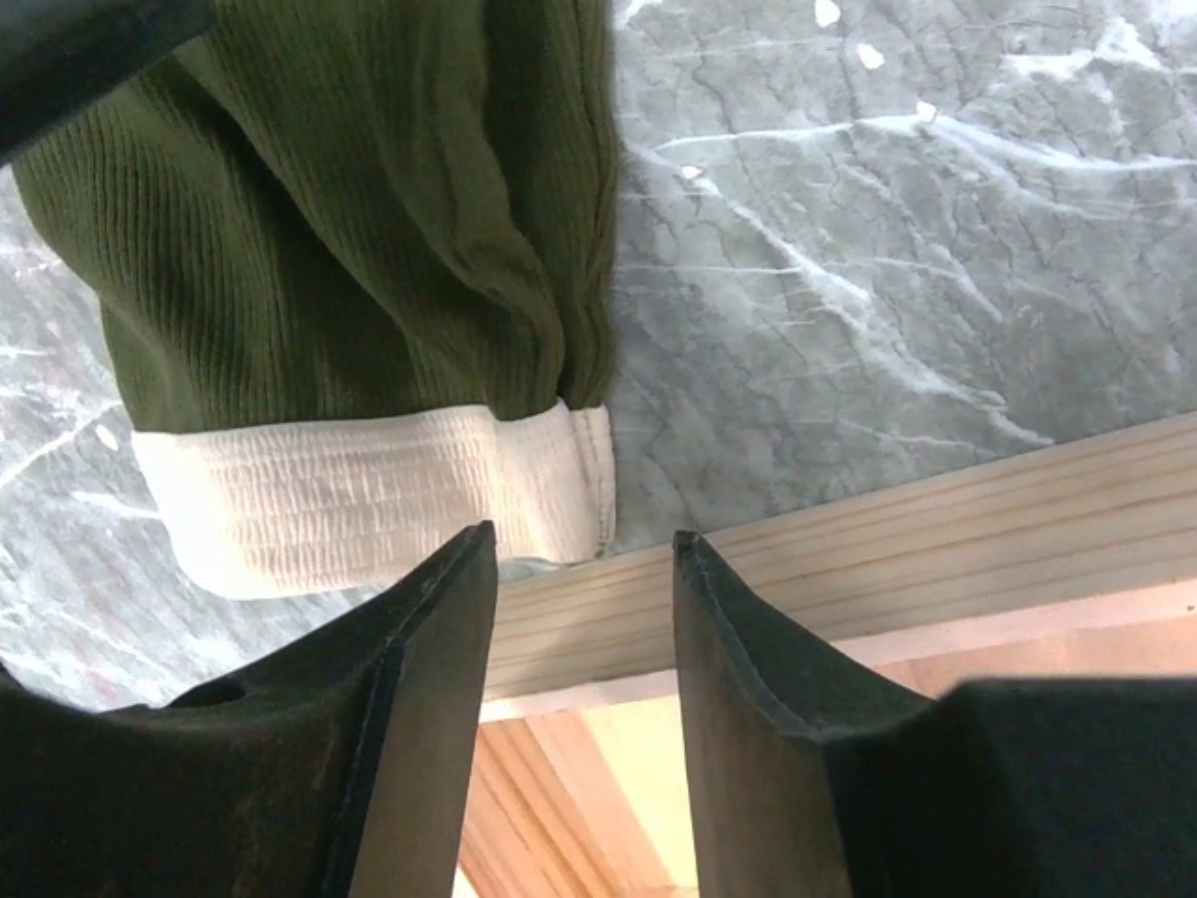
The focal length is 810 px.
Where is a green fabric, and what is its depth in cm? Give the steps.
Location: (324, 201)
Edge pixels: (36, 224), (614, 198)
Size in the image = sqrt((614 - 36)**2 + (224 - 198)**2) = 579 px
True size ~ 12.5 cm
Depth = focal length * true size / size in the image = 810 * 12.5 / 579 = 17.5 cm
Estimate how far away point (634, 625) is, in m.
0.170
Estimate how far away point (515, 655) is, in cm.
18.1
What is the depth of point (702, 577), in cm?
11.4
